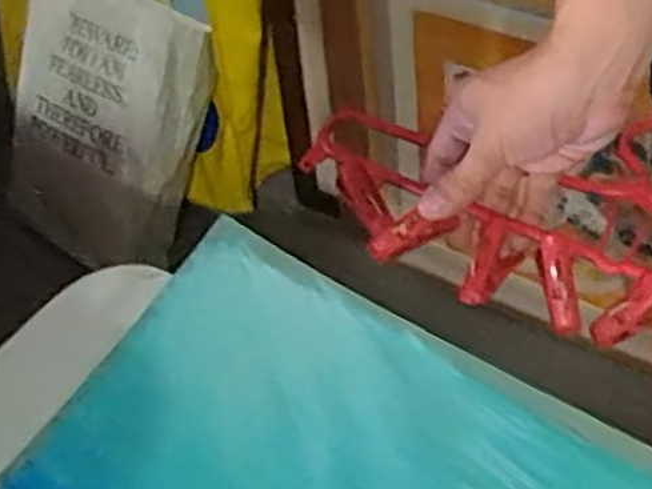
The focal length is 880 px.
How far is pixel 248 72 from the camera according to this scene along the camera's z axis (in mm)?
1256

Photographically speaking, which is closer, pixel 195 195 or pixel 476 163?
pixel 476 163

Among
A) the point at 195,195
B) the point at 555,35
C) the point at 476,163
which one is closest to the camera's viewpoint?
the point at 555,35

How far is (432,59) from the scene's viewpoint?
1043 mm

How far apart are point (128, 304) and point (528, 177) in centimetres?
24.5

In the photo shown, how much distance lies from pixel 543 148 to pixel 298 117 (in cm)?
93.2

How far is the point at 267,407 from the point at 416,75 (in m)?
0.682

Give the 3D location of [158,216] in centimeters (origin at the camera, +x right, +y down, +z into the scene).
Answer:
(-24.3, -4.5, 135.4)

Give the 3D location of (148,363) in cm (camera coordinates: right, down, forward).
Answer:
(-9.0, 6.0, 48.8)

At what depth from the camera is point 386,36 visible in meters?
1.053

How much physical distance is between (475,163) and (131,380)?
0.693 feet

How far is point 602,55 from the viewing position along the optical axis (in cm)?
40.8

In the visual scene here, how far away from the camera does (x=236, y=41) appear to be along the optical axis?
4.034 ft

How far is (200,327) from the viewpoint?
494mm

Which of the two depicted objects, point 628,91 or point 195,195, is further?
point 195,195

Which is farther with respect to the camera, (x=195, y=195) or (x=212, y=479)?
(x=195, y=195)

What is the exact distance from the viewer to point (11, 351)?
532mm

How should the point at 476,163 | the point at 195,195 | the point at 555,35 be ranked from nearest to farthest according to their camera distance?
the point at 555,35, the point at 476,163, the point at 195,195

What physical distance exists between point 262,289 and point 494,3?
585 mm

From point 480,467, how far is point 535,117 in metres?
0.173

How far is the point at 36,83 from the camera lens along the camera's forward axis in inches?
55.20

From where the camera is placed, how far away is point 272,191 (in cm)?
142.0

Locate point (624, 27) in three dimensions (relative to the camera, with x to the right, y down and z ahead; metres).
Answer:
(0.144, -0.105, 0.402)
